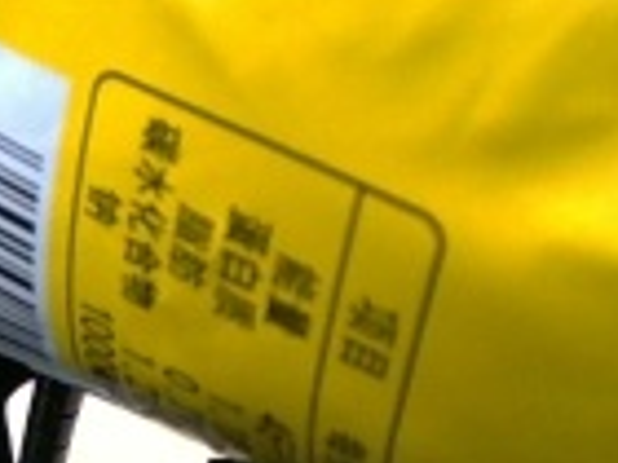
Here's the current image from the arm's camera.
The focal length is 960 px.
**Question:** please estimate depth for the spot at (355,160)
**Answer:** 0.059 m.

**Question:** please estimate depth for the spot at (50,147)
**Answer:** 0.068 m.

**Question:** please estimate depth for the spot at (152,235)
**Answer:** 0.066 m.

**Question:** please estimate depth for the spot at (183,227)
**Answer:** 0.065 m.

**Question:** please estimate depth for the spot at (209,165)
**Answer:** 0.063 m.

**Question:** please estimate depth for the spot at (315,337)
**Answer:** 0.064 m.

